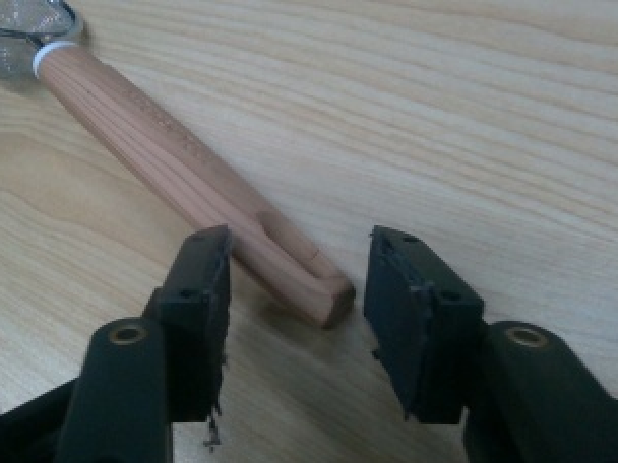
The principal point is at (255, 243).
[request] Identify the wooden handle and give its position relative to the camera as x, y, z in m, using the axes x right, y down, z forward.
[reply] [-0.033, -0.031, 0.130]
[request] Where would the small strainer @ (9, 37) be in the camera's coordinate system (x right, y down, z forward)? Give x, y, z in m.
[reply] [-0.089, -0.075, 0.159]
